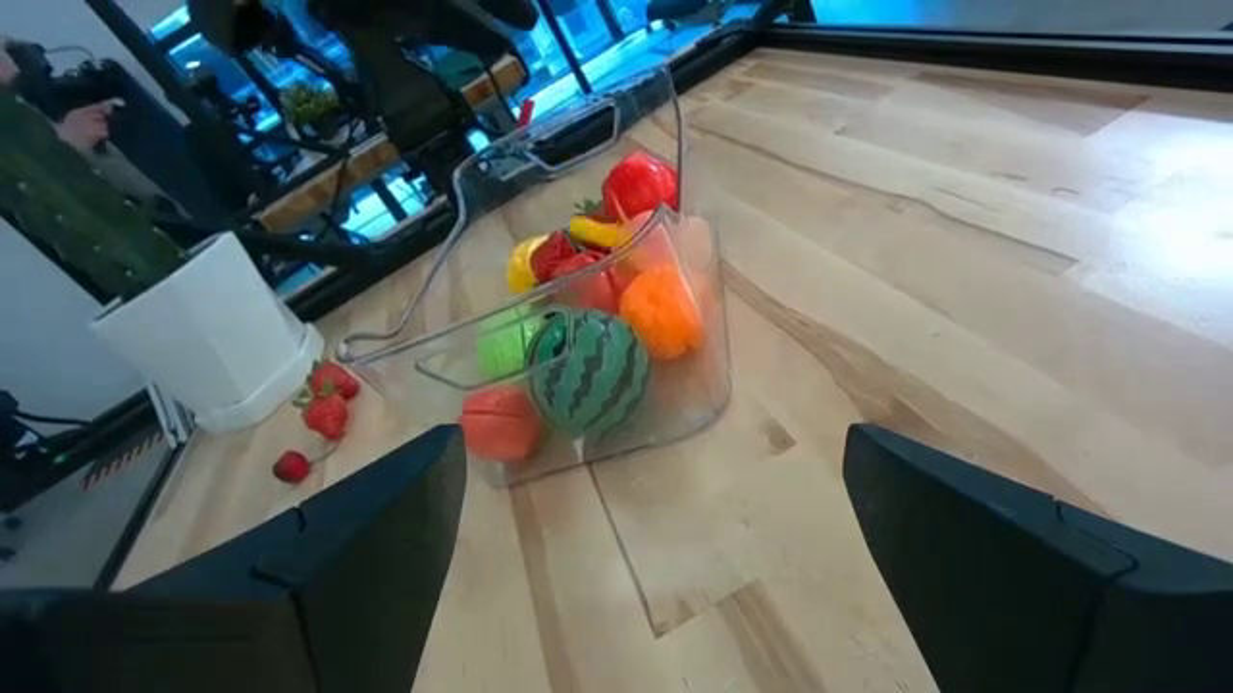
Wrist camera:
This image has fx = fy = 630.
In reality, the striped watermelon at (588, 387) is 5.4 cm wide.
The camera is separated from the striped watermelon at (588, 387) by 28.8 cm.
